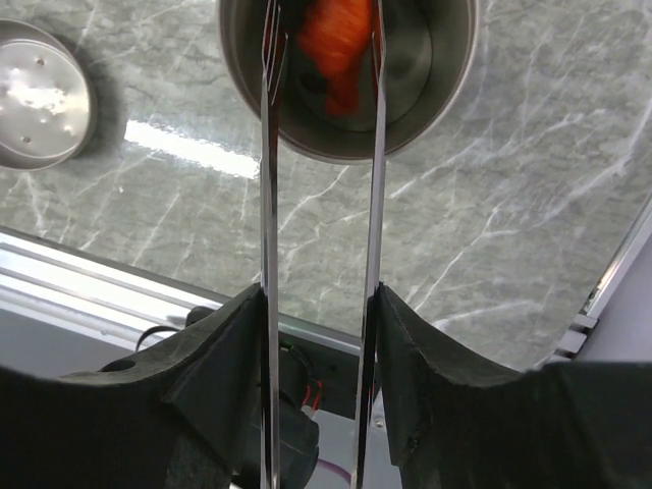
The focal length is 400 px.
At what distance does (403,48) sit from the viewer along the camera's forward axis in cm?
29.3

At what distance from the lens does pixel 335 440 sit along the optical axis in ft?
1.45

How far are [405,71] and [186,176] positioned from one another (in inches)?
7.89

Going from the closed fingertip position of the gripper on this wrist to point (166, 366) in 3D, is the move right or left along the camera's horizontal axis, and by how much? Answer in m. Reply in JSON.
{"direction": "left", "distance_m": 0.026}

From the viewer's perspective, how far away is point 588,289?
0.35 m

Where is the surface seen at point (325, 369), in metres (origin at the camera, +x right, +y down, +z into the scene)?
(-0.008, 0.124, 0.393)

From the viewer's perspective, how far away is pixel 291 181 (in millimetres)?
339

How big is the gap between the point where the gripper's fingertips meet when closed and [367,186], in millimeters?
199

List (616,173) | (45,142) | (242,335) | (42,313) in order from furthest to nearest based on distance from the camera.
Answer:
1. (42,313)
2. (45,142)
3. (616,173)
4. (242,335)

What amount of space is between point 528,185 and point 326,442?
33.8cm

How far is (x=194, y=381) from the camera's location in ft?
0.24

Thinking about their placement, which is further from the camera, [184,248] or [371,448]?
[371,448]

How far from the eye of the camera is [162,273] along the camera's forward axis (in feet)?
1.26

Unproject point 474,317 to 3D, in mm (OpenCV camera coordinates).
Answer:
(129, 68, 366)

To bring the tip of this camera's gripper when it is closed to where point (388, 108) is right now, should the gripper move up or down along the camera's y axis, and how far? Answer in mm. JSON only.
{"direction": "up", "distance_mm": 121}

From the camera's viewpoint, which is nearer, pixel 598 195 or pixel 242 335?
pixel 242 335

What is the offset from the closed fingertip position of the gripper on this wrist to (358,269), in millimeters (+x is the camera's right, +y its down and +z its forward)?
(28, 6, 212)

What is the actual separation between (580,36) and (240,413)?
32.6cm

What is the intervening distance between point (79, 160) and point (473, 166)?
1.109ft

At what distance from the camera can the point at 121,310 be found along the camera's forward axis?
1.326 feet

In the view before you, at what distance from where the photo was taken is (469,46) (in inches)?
6.16

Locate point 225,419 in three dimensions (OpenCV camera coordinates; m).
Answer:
(-0.026, 0.042, 0.095)

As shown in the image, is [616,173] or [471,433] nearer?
[471,433]

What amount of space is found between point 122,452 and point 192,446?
0.02 metres

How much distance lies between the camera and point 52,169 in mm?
359

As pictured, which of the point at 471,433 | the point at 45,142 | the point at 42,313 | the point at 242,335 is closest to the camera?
the point at 471,433

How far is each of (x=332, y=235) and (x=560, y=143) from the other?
7.68 inches
